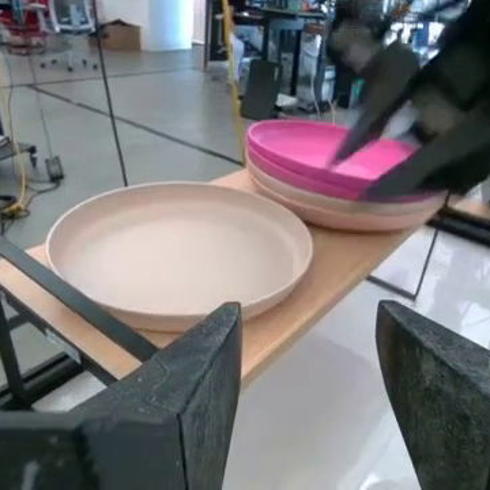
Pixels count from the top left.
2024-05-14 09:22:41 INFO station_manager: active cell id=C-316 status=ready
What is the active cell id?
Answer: The active cell id is C-316.
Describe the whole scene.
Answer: A round beige plate sits on a narrow wooden surface beside a stack of plates topped with bright pink. Dark gripper fingers are in the foreground, and another blurry dark gripper reaches over the stack. Behind them is a workspace with a grey floor, chairs, cables and equipment.
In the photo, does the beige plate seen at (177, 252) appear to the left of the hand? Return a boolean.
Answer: true
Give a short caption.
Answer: Plates on a wooden shelf near robot grippers
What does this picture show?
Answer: A robot's view of a beige plate and a stack of pink and beige plates on a narrow wooden surface, with dark gripper fingers in front.
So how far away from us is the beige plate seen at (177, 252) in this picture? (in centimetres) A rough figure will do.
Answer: roughly 34 cm
